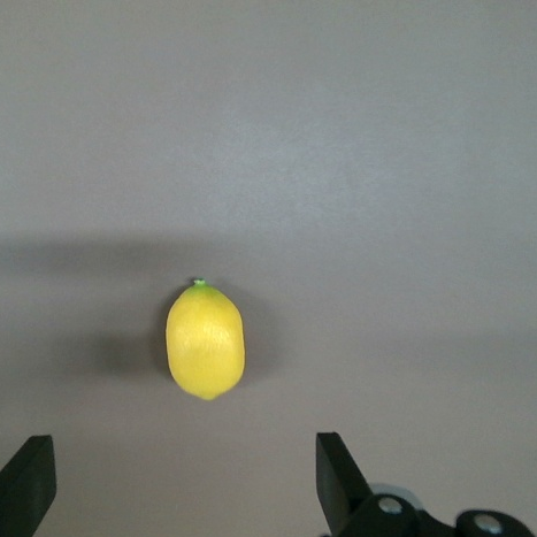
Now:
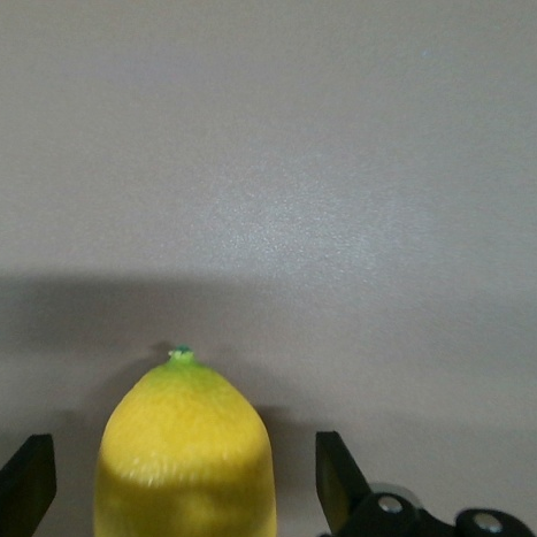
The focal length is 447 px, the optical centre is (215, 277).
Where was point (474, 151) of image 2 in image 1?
[338, 176]
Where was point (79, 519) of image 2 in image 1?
[159, 356]
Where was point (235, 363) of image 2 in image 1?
[227, 282]
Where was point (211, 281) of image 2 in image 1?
[214, 244]
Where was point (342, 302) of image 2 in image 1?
[276, 252]
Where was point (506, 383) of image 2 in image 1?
[356, 286]
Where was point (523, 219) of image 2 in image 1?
[363, 207]
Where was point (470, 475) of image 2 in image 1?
[340, 329]
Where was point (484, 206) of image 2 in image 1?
[343, 202]
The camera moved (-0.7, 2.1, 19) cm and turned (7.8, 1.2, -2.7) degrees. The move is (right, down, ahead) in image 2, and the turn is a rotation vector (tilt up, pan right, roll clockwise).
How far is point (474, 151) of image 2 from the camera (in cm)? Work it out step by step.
In image 1: (338, 176)
Lens distortion: small
Without the rotation = (338, 176) rotated by (-7.8, -1.2, 2.7) degrees = (329, 244)
Parallax in x = 329 − 474 = -145 px
Pixels from centre = 329 − 215 = 114 px
Depth = (focal length × move right − pixels from centre × move ahead) ÷ parallax = (447 × (-0.7) − 114 × 19) ÷ (-145) = (-312.9 − 2166) ÷ (-145) = -2478.9 ÷ (-145) = 17.1 cm
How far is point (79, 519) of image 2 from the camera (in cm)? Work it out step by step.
In image 1: (159, 356)
Lens distortion: small
Without the rotation = (159, 356) rotated by (-7.8, -1.2, 2.7) degrees = (142, 418)
Parallax in y = 418 − 519 = -101 px
Pixels from centre = 418 − 277 = 141 px
Depth = (focal length × move down − pixels from centre × move ahead) ÷ parallax = (447 × 2.1 − 141 × 19) ÷ (-101) = (938.7 − 2679) ÷ (-101) = -1740.3 ÷ (-101) = 17.2 cm
